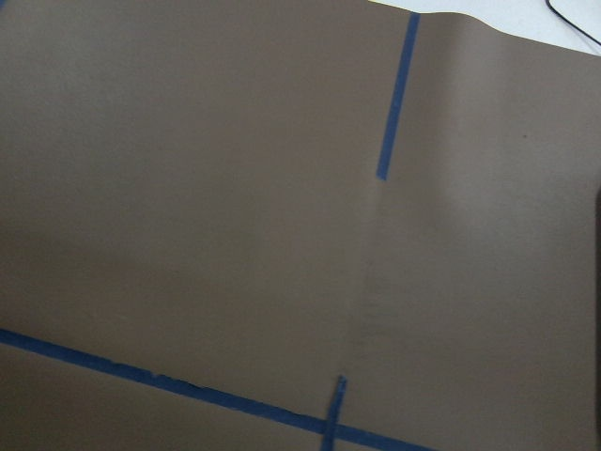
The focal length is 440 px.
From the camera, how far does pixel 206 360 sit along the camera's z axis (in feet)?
1.146

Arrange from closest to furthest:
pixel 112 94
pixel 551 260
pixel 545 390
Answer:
1. pixel 545 390
2. pixel 551 260
3. pixel 112 94

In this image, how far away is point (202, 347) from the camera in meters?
0.352

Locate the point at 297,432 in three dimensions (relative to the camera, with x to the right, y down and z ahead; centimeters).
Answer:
(-0.3, 15.6, 33.3)

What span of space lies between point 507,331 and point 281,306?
184 millimetres

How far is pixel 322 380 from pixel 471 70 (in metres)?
0.319

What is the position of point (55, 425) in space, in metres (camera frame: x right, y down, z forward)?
(-0.190, 0.153, 0.337)

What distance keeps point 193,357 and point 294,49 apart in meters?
0.303

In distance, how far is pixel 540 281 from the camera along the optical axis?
1.190 feet

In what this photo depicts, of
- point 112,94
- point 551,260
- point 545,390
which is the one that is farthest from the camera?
point 112,94

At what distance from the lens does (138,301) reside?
1.193 feet

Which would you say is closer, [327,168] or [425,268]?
[425,268]

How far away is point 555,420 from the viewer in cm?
33.2

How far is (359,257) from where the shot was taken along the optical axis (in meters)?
0.371

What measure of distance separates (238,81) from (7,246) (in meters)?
0.255

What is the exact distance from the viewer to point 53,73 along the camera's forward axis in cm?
42.9

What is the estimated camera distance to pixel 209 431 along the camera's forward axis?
0.334 m

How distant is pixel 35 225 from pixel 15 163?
0.067m

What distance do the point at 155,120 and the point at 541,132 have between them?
359mm

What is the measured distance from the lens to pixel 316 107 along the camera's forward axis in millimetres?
413

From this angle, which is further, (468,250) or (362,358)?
(468,250)

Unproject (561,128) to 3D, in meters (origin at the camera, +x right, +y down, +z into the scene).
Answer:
(0.240, -0.092, 0.403)

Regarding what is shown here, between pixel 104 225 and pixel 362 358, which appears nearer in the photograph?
pixel 362 358
